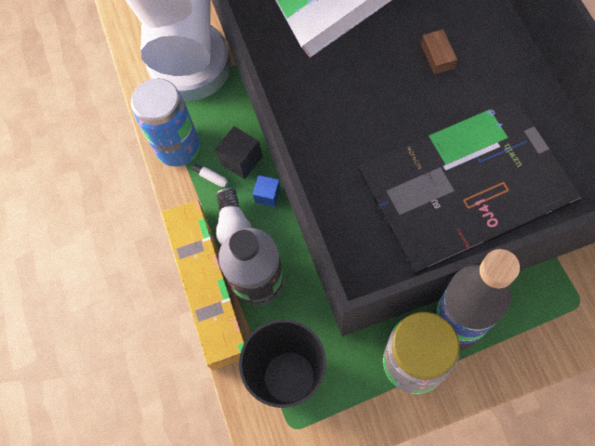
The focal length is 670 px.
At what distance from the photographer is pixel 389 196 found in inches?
32.80

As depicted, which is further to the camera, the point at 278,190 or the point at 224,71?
the point at 224,71

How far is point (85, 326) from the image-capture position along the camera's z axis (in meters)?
1.476

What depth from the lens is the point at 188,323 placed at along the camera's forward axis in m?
1.465

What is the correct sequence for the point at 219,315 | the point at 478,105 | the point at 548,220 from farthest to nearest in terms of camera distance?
the point at 478,105
the point at 548,220
the point at 219,315

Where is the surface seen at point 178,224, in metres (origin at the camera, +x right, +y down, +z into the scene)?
(-0.144, 0.002, 0.809)

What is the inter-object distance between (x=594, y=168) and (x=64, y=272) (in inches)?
45.07

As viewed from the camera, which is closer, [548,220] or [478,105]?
[548,220]

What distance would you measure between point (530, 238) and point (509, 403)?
31.05 inches

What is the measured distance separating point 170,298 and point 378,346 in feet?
2.631

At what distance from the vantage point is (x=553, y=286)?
794mm

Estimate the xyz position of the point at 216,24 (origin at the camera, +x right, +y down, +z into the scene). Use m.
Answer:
(-0.116, -0.283, 0.956)

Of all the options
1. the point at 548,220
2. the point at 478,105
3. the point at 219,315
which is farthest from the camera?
the point at 478,105

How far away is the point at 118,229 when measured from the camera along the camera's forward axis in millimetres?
1555

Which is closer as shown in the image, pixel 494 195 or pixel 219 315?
pixel 219 315

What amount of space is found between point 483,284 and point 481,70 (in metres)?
0.416

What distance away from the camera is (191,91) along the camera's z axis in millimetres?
887

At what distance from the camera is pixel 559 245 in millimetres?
750

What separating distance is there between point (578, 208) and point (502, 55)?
23.6 cm

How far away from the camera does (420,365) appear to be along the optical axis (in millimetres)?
662

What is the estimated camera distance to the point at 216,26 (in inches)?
37.59

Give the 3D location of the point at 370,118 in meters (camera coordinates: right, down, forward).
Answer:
(0.096, -0.138, 0.885)

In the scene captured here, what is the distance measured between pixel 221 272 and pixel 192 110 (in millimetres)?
249
